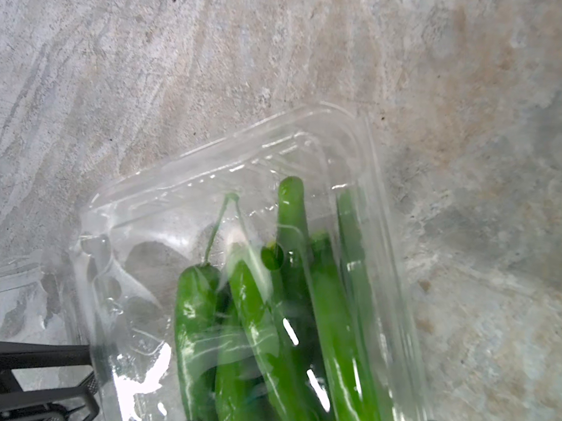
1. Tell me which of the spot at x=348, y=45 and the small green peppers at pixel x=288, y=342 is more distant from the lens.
spot at x=348, y=45
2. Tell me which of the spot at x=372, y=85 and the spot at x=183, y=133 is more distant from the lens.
spot at x=183, y=133
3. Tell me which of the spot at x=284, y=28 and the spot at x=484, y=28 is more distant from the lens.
spot at x=284, y=28
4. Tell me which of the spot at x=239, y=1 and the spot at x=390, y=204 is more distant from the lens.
spot at x=239, y=1
